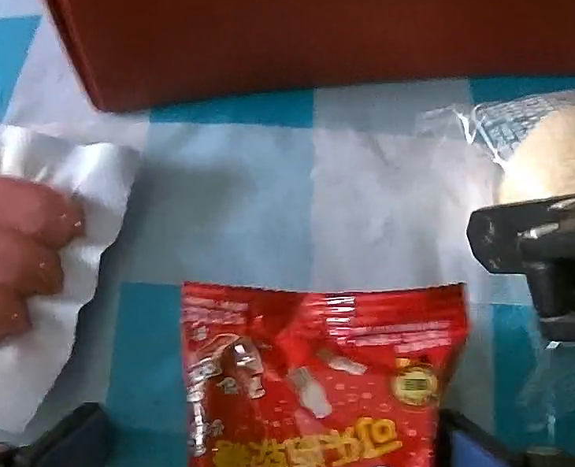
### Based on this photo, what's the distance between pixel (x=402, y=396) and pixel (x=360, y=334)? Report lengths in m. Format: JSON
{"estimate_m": 0.018}

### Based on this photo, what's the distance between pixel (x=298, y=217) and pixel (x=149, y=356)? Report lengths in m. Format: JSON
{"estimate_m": 0.059}

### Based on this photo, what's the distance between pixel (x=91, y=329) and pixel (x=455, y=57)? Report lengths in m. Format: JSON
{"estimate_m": 0.144}

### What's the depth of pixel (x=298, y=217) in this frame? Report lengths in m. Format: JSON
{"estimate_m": 0.174}

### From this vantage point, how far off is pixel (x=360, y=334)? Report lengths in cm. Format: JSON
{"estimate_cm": 13.7}

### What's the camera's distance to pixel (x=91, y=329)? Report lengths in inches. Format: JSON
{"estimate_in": 6.3}

